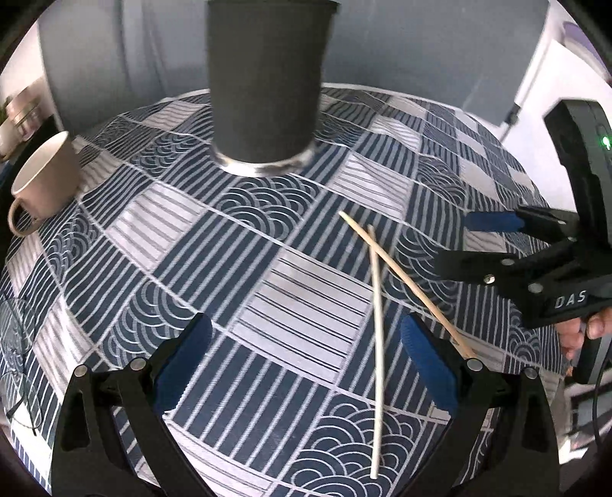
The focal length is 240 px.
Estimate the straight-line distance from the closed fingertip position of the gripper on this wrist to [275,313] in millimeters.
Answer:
25

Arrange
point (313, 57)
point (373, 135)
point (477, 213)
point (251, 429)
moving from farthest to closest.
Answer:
point (373, 135) > point (477, 213) > point (313, 57) > point (251, 429)

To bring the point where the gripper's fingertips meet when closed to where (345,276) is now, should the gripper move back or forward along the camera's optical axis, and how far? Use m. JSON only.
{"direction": "forward", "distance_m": 0.036}

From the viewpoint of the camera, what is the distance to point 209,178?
7.89 inches

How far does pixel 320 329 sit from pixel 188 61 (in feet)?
1.348

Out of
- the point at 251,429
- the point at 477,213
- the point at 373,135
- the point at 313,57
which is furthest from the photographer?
the point at 373,135

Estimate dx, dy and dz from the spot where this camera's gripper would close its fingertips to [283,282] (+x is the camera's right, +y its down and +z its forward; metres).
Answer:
(-0.014, -0.012, 0.027)

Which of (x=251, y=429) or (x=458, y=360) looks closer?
(x=458, y=360)

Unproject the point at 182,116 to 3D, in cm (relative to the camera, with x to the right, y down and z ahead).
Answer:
(-17.3, -18.6, 26.1)

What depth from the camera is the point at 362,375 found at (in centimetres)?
13.1

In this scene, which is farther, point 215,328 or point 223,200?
point 223,200

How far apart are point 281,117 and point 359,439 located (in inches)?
9.38

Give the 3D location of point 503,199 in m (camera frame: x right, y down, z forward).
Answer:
(0.312, -0.078, 0.266)

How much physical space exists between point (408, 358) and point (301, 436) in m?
0.087

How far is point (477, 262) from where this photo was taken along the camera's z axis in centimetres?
10.3

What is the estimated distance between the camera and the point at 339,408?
118 mm

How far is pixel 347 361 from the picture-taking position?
0.135 metres

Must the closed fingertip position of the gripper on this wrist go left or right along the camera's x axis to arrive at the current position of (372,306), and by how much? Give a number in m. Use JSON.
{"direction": "right", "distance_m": 0.047}

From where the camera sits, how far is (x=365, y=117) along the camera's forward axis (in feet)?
1.005

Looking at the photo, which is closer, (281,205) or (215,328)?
(215,328)

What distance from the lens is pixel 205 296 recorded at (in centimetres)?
14.5

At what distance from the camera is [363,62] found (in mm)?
325

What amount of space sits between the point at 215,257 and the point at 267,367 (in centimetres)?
8.4

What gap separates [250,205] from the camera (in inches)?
7.47

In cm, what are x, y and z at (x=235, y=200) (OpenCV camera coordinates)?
(-5.9, -4.1, 19.0)

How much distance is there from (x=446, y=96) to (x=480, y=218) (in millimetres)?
463

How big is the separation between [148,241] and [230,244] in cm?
7.1
